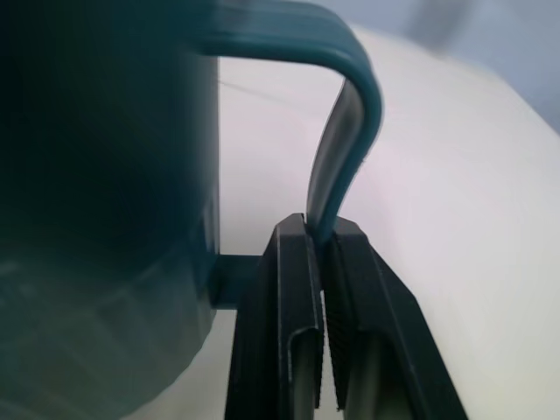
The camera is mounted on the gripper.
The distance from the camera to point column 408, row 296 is 0.06 metres.
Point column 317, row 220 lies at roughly 0.07 metres from the camera.
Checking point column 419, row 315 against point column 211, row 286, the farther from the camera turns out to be point column 211, row 286.
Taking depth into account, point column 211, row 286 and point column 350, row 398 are 0.04 metres apart.
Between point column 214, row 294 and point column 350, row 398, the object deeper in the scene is point column 214, row 294.
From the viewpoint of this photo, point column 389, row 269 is 0.07 metres away.
